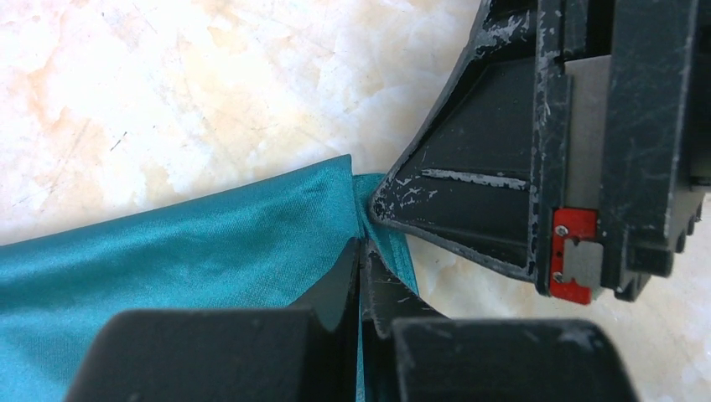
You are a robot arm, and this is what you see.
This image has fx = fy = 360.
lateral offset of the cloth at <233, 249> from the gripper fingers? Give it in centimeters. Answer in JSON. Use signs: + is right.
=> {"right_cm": -5.8}
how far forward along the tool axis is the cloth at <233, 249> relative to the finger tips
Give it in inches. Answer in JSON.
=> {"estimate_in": 0.3}
